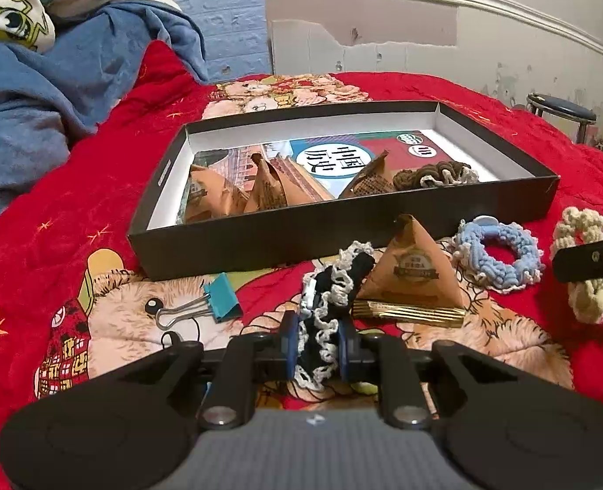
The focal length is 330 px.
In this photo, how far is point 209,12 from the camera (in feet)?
2.58

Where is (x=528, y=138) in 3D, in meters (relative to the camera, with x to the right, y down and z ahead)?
(0.328, -0.155, 0.373)

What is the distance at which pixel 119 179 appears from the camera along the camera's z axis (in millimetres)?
321

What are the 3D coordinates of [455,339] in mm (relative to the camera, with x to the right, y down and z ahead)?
(78, 49, 149)

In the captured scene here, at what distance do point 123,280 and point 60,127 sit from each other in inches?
14.77

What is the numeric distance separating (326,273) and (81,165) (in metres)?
0.40

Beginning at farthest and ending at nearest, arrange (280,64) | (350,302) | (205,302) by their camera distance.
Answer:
(280,64), (205,302), (350,302)

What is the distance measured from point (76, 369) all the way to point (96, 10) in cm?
79.4

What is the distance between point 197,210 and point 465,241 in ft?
0.57

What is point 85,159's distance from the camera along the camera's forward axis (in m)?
0.39

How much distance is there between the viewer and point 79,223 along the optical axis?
0.25 m

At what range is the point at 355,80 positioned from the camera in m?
0.63

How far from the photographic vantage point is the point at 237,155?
330 mm

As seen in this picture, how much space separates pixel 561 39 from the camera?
1.00m

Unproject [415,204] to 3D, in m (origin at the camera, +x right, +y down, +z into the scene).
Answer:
(0.071, -0.025, 0.194)

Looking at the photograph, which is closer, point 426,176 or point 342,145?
point 426,176

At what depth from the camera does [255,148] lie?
0.34 meters

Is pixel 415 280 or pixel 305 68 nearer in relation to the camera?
pixel 415 280

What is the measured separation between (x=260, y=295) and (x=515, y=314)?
14.8 centimetres

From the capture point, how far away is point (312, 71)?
0.97m

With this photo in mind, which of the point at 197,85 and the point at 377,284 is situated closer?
the point at 377,284

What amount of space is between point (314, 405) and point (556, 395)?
0.10m

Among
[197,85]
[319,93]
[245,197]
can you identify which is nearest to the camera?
[245,197]
